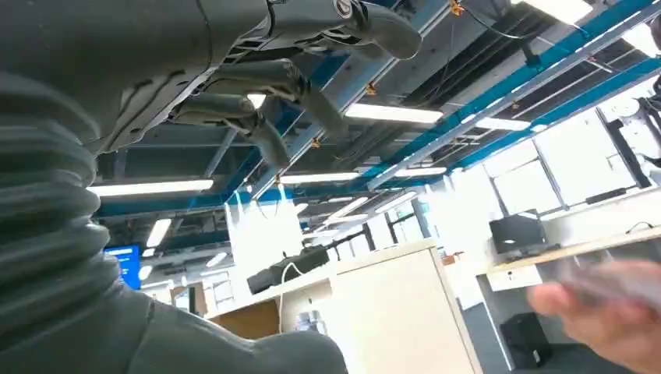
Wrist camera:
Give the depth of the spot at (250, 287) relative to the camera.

Around 72.7 cm.

